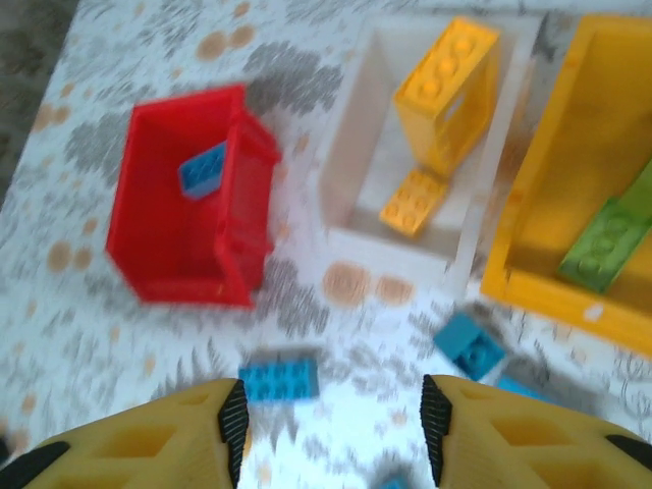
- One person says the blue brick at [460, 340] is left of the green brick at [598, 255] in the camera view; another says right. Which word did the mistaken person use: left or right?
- Right
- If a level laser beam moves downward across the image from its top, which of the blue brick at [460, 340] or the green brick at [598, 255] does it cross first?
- The green brick
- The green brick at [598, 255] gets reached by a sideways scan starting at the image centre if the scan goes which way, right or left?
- Right
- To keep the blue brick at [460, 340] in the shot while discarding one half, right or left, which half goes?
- Left
